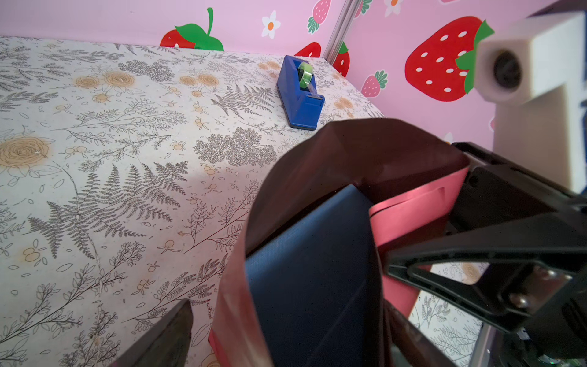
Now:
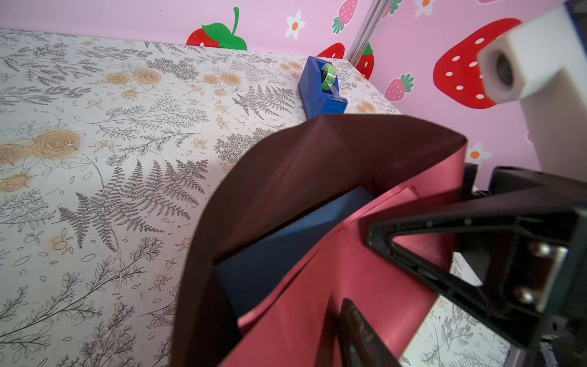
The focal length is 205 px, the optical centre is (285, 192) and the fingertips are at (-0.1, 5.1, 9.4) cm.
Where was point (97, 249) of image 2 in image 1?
[73, 257]
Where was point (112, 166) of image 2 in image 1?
[86, 172]
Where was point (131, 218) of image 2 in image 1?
[109, 224]
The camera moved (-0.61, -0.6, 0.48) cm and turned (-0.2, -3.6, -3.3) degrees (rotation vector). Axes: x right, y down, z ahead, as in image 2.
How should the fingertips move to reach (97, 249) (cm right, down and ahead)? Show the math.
In image 1: (73, 257)
Lens distortion: small
With the camera's turn undone = (73, 257) rotated by (0.2, 3.6, 3.3) degrees = (95, 241)
Shift in y = 241 − 249 = -8 px, too small to triangulate
Depth by eye ≈ 19.9 cm
Right of the camera ≈ -18.2 cm
Down from the camera ≈ 5.1 cm
From the fingertips = (right, down, depth) − fingertips = (-18.2, 5.1, 19.9) − (-0.1, 5.1, 9.4) = (-18.1, 0.0, 10.5) cm
If I closed now, would that point be between the fingertips? no
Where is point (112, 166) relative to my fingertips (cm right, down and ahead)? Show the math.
In image 1: (86, 172)
Lens distortion: small
With the camera's turn undone = (86, 172) rotated by (0.2, 3.6, 3.3) degrees = (111, 162)
Shift in y = 162 − 166 = -4 px, too small to triangulate
Depth by eye ≈ 24.7 cm
Right of the camera ≈ -20.7 cm
Down from the camera ≈ -3.0 cm
From the fingertips = (right, down, depth) − fingertips = (-20.7, -3.0, 24.7) − (-0.1, 5.1, 9.4) = (-20.6, -8.1, 15.3) cm
If I closed now, would that point be between the fingertips? no
